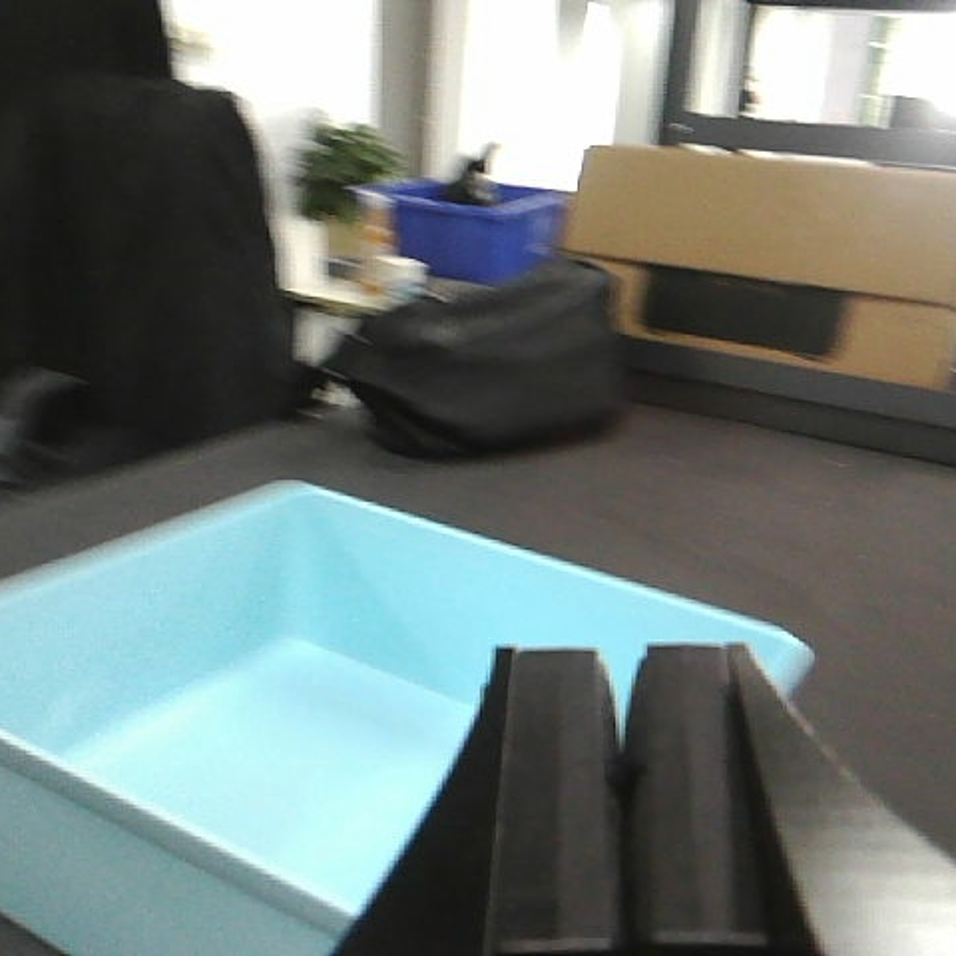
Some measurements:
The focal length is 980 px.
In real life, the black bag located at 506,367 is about 24.6 cm long.
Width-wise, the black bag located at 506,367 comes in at 14.0 cm.
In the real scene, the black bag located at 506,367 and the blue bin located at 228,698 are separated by 43.1 cm, point to point.
